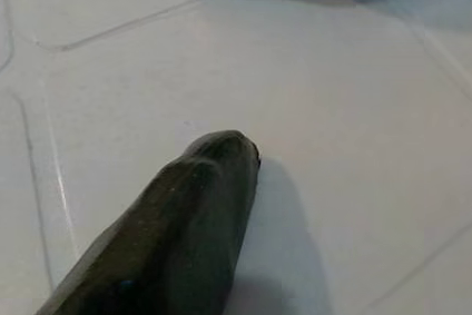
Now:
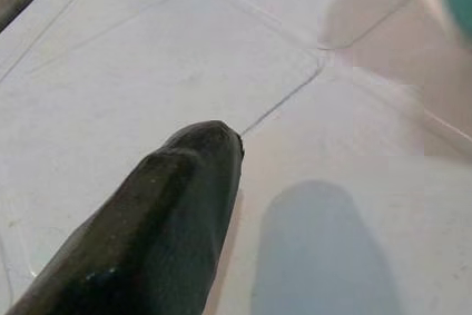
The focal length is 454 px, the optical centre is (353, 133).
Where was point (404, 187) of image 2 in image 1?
[368, 61]
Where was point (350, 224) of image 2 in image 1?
[313, 74]
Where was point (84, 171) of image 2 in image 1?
out of view
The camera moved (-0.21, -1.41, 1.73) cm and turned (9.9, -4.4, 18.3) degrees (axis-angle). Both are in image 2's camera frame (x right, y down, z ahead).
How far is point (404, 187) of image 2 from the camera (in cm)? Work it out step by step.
Match in image 1: (368, 61)
Lens distortion: small
Corrected for the turn = (368, 61) rotated by (-9.9, 4.4, -18.3) degrees = (391, 132)
Parallax in y = 132 − 187 = -55 px
Pixels from centre = 132 − 133 = -1 px
Depth = (focal length × move down − pixels from centre × move ahead) / parallax = (454 × (-1.41) − (-1) × 1.73) / (-55) = (-640.14 − (-1.73)) / (-55) = -638.41 / (-55) = 11.6 cm
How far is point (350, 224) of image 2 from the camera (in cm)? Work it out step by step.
Match in image 1: (313, 74)
Lens distortion: small
Corrected for the turn = (313, 74) rotated by (-9.9, 4.4, -18.3) degrees = (344, 161)
Parallax in y = 161 − 224 = -63 px
Pixels from centre = 161 − 133 = 28 px
Depth = (focal length × move down − pixels from centre × move ahead) / parallax = (454 × (-1.41) − 28 × 1.73) / (-63) = (-640.14 − 48.44) / (-63) = -688.58 / (-63) = 10.9 cm
